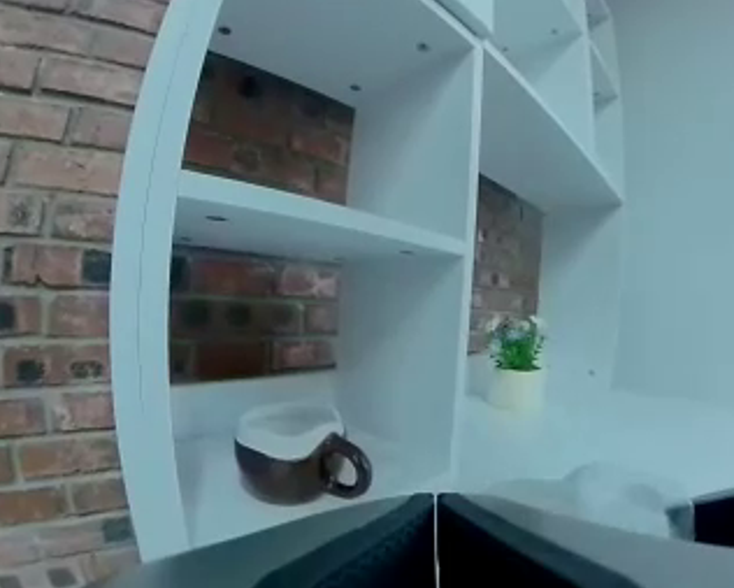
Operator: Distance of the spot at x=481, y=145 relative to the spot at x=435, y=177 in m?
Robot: 0.31 m
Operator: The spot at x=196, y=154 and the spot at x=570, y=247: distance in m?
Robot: 0.90 m
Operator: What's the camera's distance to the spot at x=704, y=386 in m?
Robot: 0.59 m
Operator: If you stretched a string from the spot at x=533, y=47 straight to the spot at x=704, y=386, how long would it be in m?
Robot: 0.92 m
